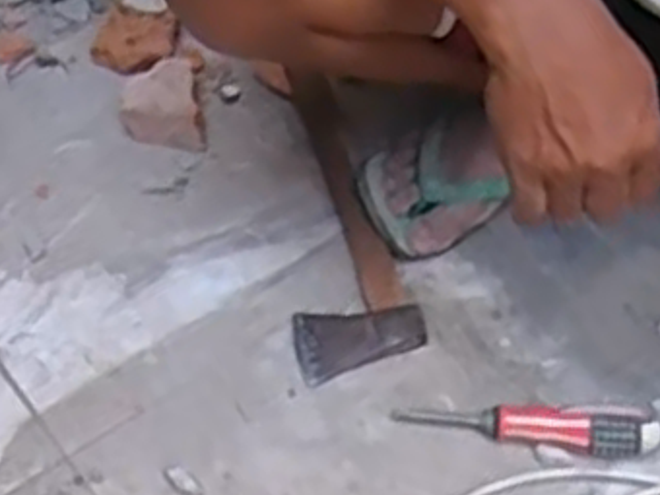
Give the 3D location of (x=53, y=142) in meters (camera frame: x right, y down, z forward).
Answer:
(-0.244, -0.092, 1.075)

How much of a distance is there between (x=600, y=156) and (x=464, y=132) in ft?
1.149

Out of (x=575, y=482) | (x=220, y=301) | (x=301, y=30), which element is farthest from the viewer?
(x=220, y=301)

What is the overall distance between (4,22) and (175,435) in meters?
0.493

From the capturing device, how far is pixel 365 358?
939 mm

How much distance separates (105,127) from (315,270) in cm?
24.2

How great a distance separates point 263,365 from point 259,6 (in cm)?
29.2

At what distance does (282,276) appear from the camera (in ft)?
3.262

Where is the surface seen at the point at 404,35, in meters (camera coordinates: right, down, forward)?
(0.050, -0.141, 0.830)

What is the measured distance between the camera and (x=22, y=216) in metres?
1.019

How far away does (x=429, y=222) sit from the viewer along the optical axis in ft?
3.309

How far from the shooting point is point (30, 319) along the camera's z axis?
0.954 meters

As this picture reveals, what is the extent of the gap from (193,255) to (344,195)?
0.448ft

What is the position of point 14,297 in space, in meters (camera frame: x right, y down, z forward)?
(-0.249, 0.040, 0.965)

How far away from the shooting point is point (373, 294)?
3.212 feet

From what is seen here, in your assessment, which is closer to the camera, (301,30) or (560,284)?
(301,30)

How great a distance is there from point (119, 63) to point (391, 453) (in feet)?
1.489

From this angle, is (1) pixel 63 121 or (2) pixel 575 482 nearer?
(2) pixel 575 482

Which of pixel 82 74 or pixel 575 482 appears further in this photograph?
pixel 82 74

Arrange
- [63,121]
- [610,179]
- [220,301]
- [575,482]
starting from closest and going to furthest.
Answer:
[610,179], [575,482], [220,301], [63,121]

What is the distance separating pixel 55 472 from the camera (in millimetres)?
868

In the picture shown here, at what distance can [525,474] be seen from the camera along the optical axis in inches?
34.80

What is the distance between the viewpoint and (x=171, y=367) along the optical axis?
93.1 centimetres
